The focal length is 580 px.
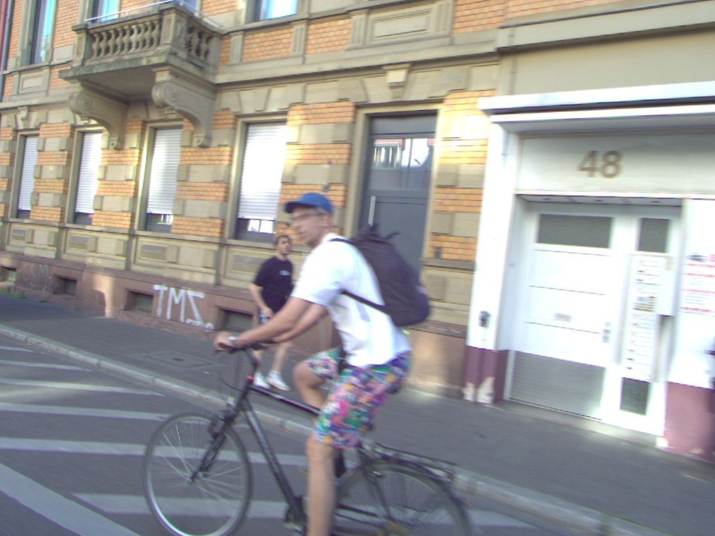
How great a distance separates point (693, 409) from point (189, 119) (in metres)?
8.27

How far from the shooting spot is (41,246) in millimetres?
12568

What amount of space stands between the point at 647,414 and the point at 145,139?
954 cm

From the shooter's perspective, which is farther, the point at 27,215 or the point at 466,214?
the point at 27,215

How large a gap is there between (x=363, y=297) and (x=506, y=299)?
17.0ft

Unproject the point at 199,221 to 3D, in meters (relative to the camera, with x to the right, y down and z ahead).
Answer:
(-2.81, -0.79, 10.08)

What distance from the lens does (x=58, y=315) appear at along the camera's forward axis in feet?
35.6

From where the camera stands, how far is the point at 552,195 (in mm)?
7046

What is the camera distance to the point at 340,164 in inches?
340

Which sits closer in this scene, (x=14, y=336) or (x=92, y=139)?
(x=14, y=336)

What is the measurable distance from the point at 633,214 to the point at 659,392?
2002 mm

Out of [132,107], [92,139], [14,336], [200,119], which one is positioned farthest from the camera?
[92,139]

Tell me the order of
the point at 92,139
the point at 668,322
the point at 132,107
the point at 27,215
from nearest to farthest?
1. the point at 668,322
2. the point at 132,107
3. the point at 92,139
4. the point at 27,215

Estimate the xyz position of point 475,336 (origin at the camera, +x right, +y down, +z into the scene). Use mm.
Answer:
(1471, 839, 7476)

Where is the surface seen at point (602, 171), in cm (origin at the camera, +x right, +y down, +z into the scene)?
(276, -105, 683)

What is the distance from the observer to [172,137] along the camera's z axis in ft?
36.1

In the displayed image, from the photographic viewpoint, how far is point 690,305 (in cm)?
632

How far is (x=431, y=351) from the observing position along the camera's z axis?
2575 mm

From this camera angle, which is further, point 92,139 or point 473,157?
point 92,139

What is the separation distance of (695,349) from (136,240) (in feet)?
30.5

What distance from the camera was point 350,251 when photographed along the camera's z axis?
8.82 ft

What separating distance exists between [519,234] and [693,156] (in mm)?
2004

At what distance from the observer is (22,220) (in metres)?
13.6
